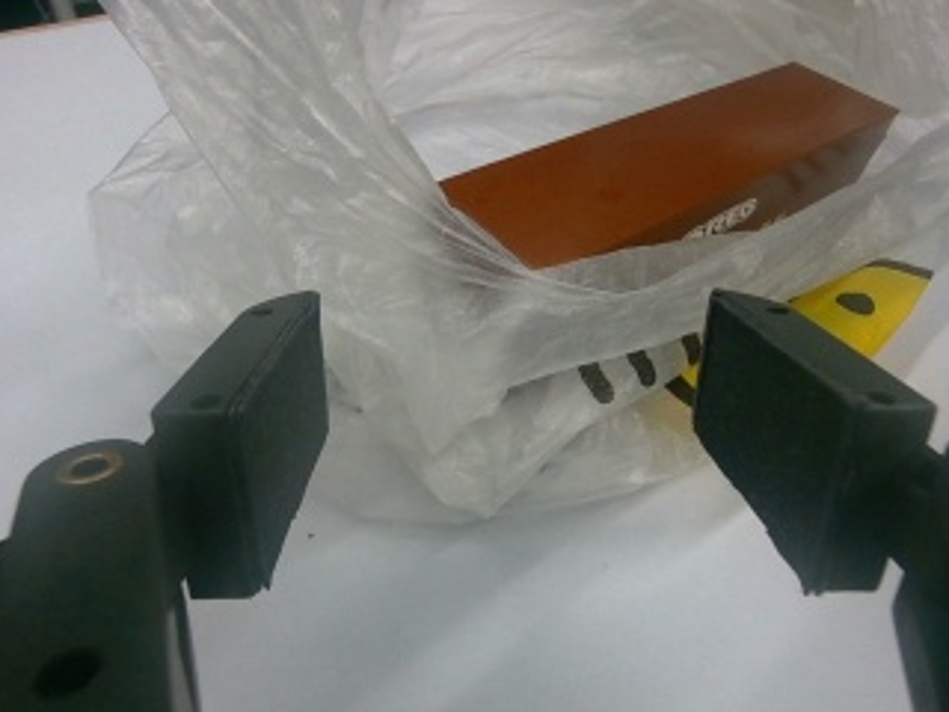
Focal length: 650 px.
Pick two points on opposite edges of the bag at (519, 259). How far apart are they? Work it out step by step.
Real span ~ 28.8 cm
Endpoints: (102, 259), (944, 259)
Span in pixels = 944 - 102 = 842 px
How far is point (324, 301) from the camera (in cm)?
12.6
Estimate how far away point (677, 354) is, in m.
0.181
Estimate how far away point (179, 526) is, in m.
0.075
